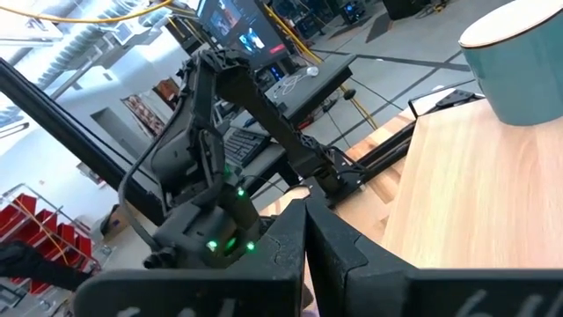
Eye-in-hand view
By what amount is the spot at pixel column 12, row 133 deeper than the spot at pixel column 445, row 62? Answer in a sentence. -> In this image, the spot at pixel column 12, row 133 is behind the spot at pixel column 445, row 62 by roughly 176cm.
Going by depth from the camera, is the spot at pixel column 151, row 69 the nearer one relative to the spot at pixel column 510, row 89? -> No
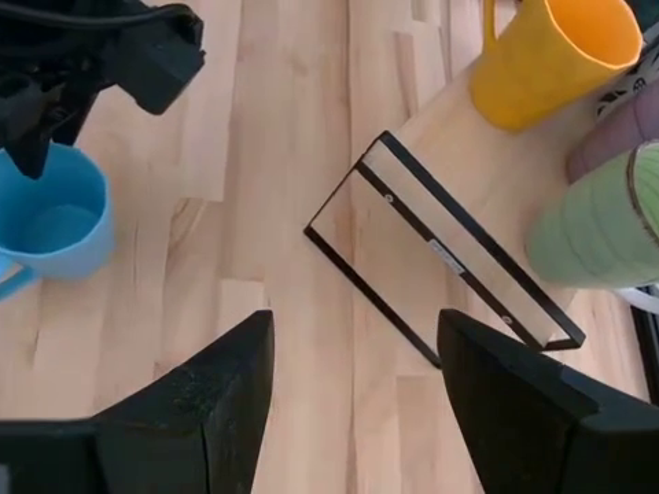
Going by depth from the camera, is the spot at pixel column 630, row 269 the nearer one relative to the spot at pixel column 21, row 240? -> Yes
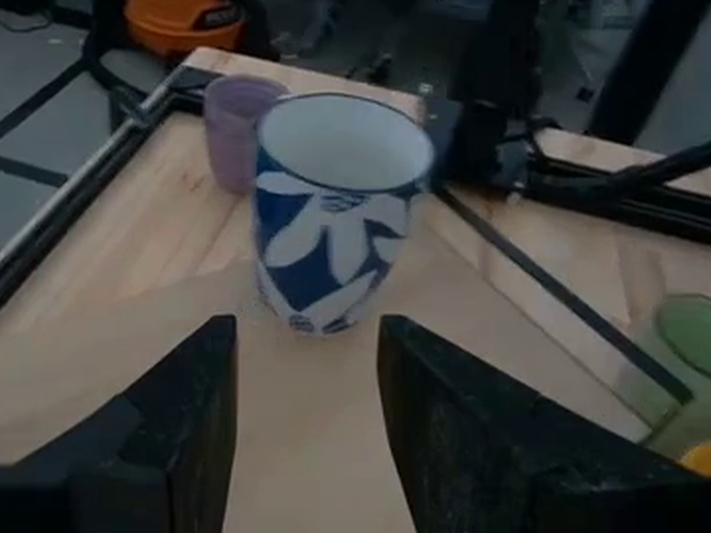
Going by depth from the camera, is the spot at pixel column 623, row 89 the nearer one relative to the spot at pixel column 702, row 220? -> No
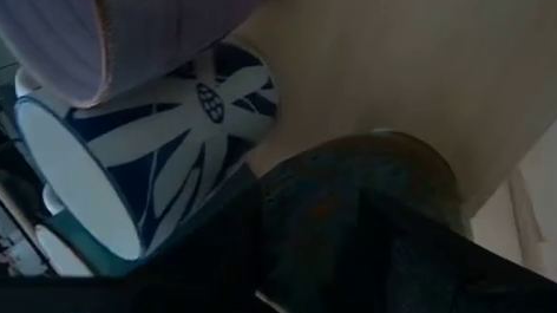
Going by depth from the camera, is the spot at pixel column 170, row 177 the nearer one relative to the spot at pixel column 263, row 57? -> Yes
